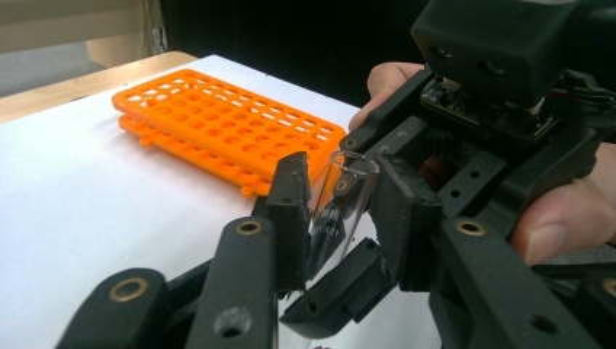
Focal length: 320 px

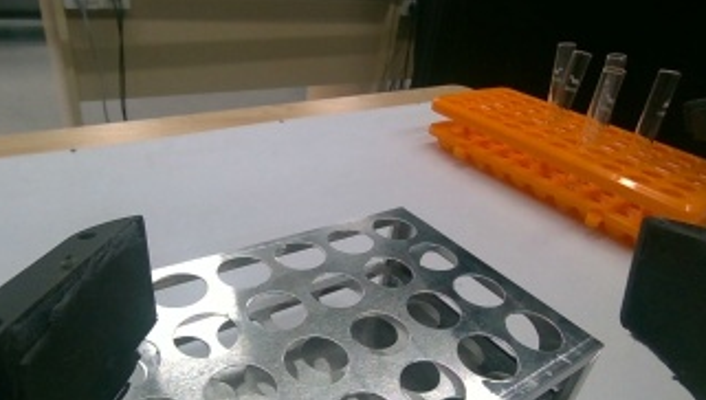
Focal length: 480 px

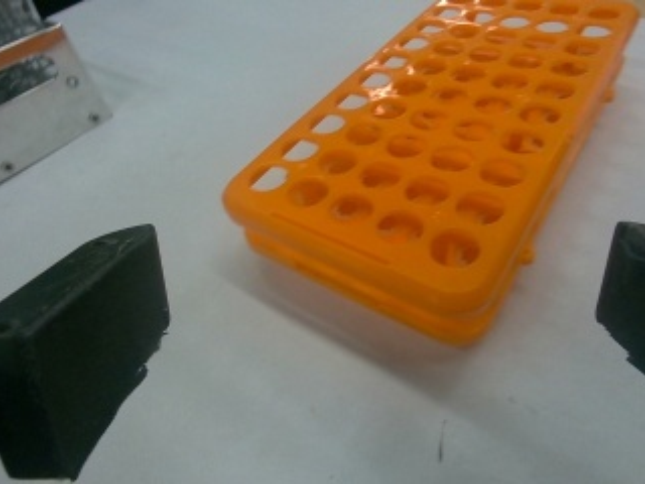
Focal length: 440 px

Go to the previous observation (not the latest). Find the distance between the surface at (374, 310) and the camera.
0.156 m
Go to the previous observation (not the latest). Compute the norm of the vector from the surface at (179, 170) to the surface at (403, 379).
0.306 m
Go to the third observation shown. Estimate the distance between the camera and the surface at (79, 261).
0.075 m
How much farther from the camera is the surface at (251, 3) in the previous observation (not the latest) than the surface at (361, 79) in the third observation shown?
1.344 m
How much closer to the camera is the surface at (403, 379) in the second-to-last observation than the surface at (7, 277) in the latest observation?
0.128 m
